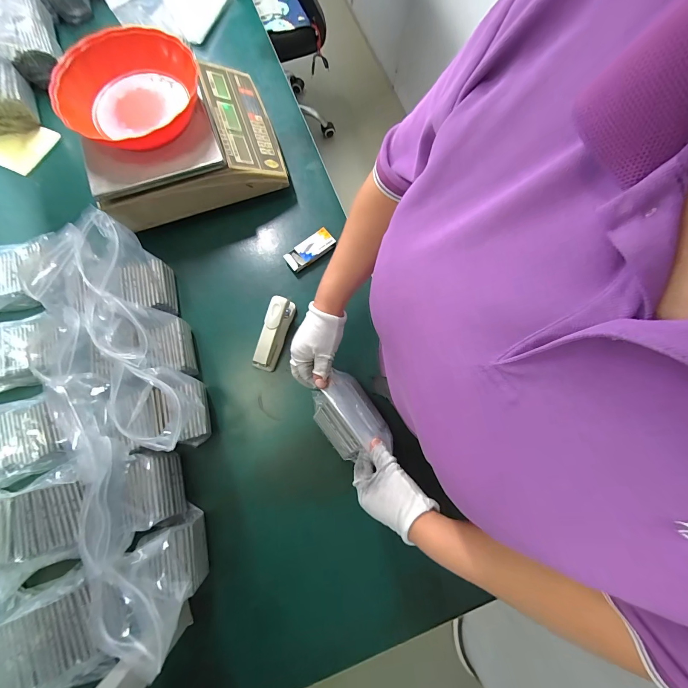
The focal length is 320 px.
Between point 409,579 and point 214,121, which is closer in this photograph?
point 409,579

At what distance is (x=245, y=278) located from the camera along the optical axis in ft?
1.877

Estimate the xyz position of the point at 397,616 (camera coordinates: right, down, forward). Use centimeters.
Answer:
(7.6, 38.8, 44.9)

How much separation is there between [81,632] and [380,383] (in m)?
0.483

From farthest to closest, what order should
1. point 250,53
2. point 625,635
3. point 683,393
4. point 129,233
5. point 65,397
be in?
point 250,53, point 129,233, point 65,397, point 625,635, point 683,393

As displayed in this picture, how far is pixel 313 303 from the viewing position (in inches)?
16.96

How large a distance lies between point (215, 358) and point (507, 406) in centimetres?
47.0

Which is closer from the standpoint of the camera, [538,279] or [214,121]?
[538,279]

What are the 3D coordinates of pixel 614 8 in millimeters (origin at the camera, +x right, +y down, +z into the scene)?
(126, -156, 147)

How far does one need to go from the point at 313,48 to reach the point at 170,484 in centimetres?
140.3

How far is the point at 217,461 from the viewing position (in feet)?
1.661

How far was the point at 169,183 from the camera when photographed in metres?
0.499

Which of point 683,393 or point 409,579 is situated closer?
point 683,393

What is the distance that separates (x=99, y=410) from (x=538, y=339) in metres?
0.489

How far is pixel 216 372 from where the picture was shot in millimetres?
534

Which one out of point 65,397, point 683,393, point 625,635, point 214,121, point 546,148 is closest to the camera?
point 683,393

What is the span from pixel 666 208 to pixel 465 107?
0.130 m

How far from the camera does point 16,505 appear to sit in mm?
413

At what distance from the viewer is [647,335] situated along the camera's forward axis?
0.137 meters

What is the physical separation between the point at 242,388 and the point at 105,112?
0.490 meters

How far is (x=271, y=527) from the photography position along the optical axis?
19.45 inches

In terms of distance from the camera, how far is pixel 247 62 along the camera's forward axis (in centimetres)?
69.7

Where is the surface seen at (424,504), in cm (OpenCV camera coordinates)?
(8.8, 17.5, 34.3)
